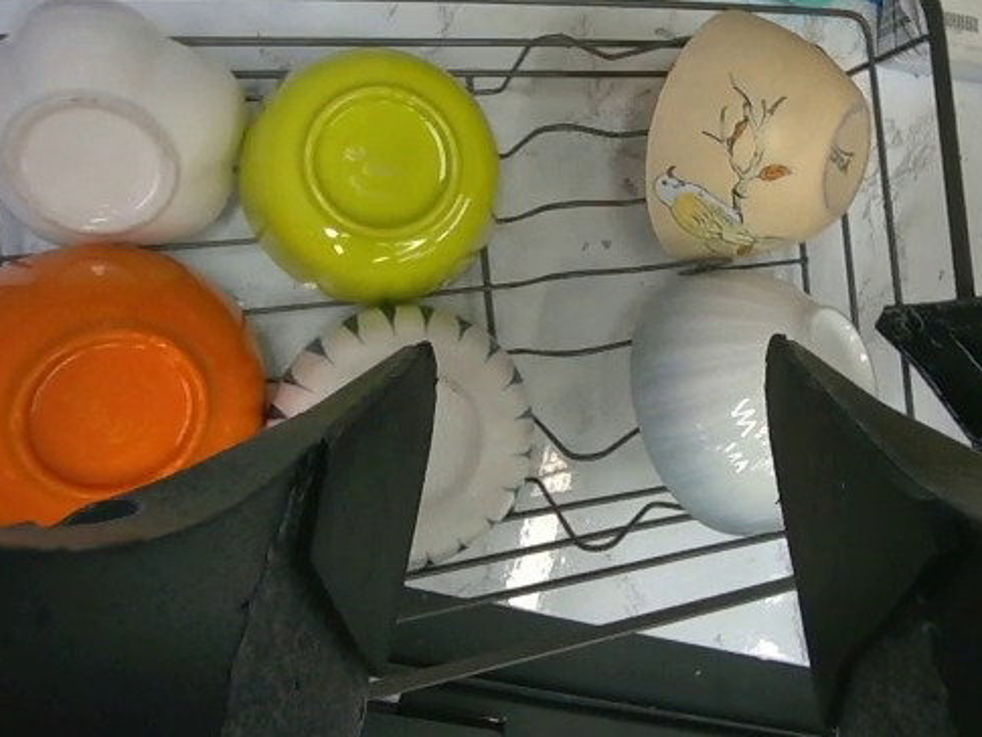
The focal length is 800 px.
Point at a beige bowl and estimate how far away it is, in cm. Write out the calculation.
Position in the image: (760, 130)
Edges: (758, 17), (758, 252)
Apparent size = 252 - 17 = 235 px
Actual size ≈ 9.8 cm
Depth = focal length · actual size / apparent size = 800 · 9.8 / 235 = 33.4 cm
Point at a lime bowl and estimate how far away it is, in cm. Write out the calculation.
Position in the image: (367, 160)
Edges: (239, 176), (497, 176)
Apparent size = 497 - 239 = 258 px
Actual size ≈ 9.7 cm
Depth = focal length · actual size / apparent size = 800 · 9.7 / 258 = 30.1 cm
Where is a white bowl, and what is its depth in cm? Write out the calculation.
Position in the image: (705, 329)
Edges: (666, 485), (799, 292)
Apparent size = √((799 - 666)² + (485 - 292)²) = 234 px
Actual size ≈ 9.6 cm
Depth = focal length · actual size / apparent size = 800 · 9.6 / 234 = 32.8 cm
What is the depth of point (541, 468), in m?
0.39
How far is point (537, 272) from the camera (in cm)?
39.9
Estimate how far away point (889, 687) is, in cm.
8.4
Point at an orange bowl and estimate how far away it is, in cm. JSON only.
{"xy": [102, 369], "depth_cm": 25.6}
